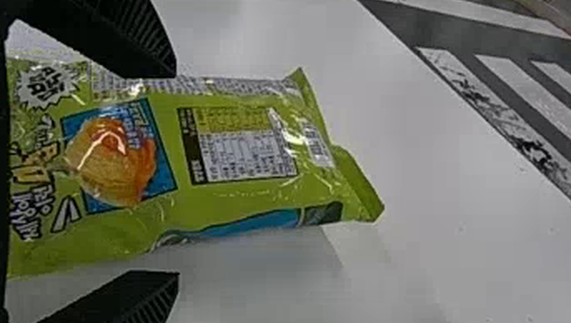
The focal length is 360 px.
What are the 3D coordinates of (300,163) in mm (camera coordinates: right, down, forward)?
(10, 2, 234)

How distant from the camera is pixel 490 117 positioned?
2.30 m

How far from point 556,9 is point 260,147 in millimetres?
7244

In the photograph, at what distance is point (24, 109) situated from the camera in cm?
22.8

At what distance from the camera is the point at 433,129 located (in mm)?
435

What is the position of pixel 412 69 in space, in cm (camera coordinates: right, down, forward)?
(19.4, -14.2, 54.4)

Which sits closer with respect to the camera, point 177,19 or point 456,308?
point 456,308

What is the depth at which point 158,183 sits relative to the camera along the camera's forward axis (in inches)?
7.89

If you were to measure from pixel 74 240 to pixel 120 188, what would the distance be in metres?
0.03

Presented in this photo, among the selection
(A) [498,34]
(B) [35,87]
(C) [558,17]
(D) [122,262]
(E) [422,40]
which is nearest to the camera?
(D) [122,262]

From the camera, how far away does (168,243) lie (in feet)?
0.69

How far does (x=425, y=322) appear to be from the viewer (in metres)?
0.24

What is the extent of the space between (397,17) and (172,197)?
11.026ft

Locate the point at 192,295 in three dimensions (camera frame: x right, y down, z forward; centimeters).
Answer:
(-5.4, 7.8, 21.2)

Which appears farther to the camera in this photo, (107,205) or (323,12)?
(323,12)

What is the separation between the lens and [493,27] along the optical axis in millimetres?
4005

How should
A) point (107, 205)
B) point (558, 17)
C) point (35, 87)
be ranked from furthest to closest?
1. point (558, 17)
2. point (35, 87)
3. point (107, 205)

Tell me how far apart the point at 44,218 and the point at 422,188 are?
0.980ft

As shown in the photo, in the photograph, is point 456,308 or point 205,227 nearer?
point 205,227

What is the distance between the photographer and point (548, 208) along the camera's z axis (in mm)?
383

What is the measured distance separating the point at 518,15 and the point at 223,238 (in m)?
6.15

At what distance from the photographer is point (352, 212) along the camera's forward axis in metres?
0.25

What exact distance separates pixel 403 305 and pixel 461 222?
0.405 ft
